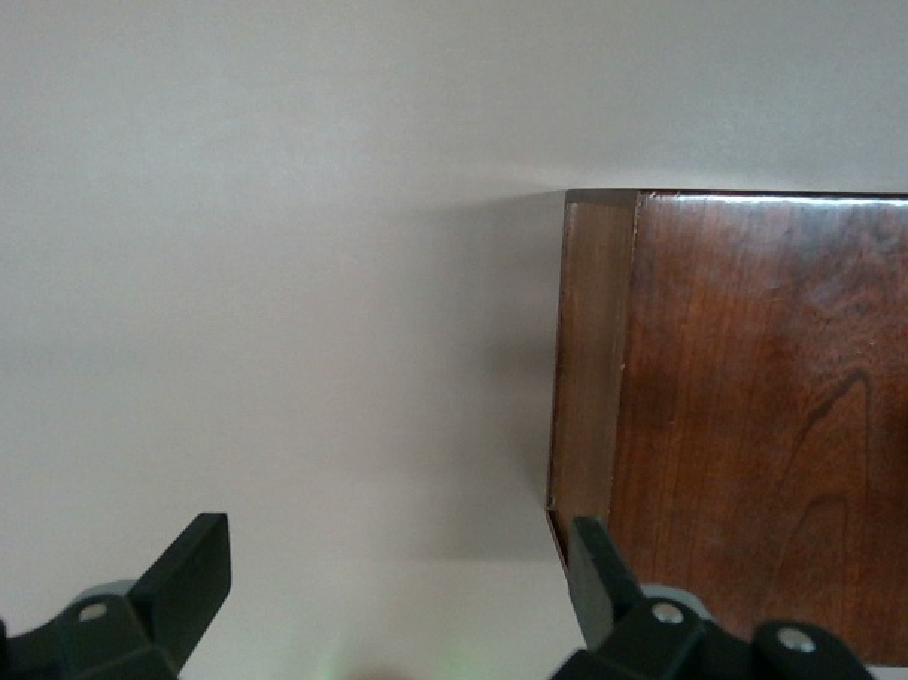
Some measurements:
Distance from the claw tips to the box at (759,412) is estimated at thirty-two centimetres.
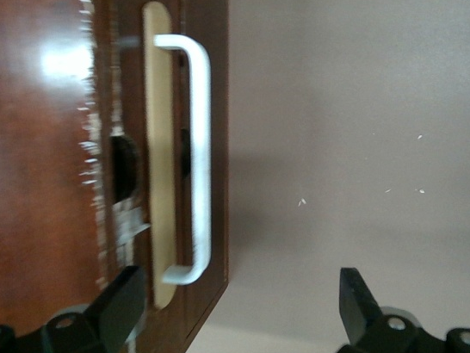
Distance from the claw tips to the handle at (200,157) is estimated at nine centimetres.
